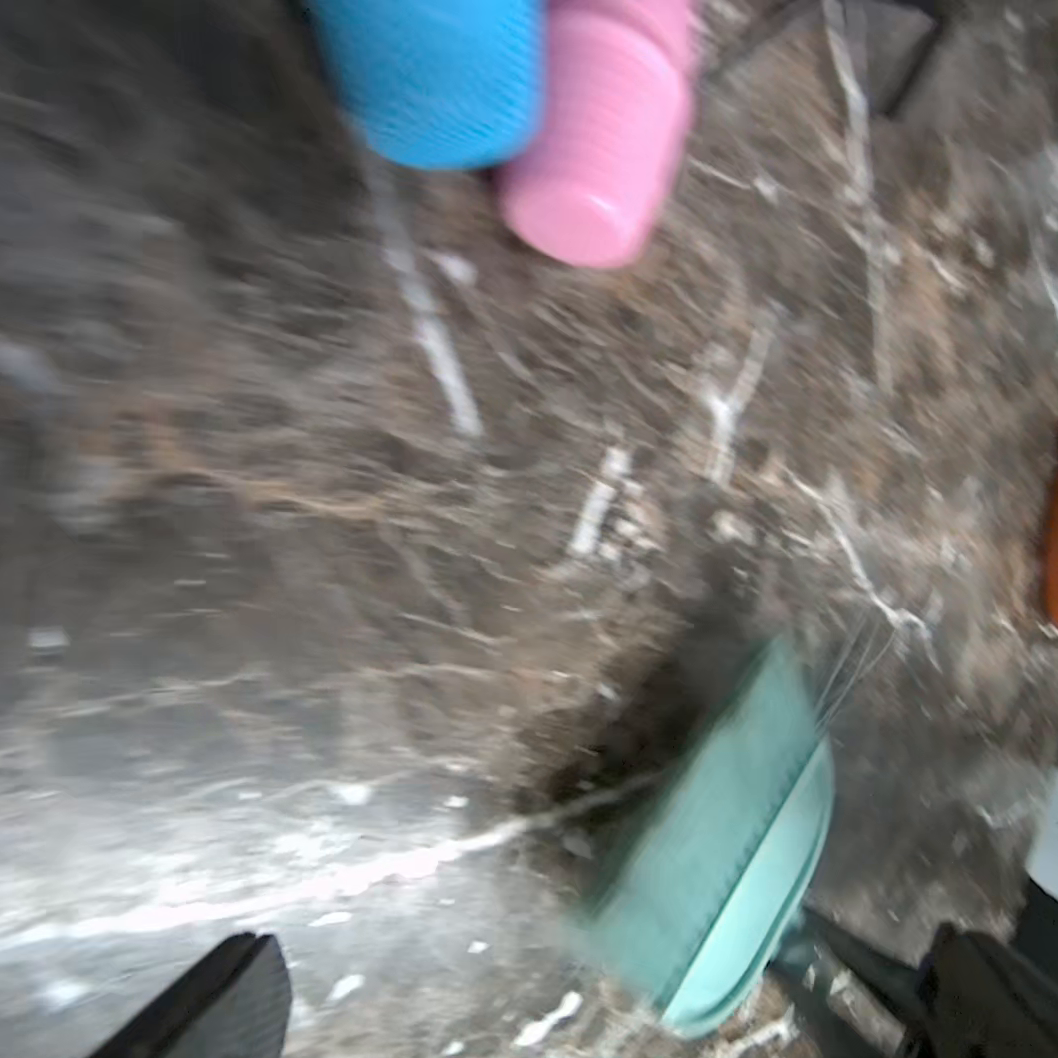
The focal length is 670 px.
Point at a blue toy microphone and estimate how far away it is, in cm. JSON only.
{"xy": [432, 64], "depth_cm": 13.7}
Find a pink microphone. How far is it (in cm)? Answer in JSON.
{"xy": [585, 189], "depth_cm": 16.2}
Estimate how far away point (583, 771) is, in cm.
24.7
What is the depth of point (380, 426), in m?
0.18
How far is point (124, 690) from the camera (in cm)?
15.0
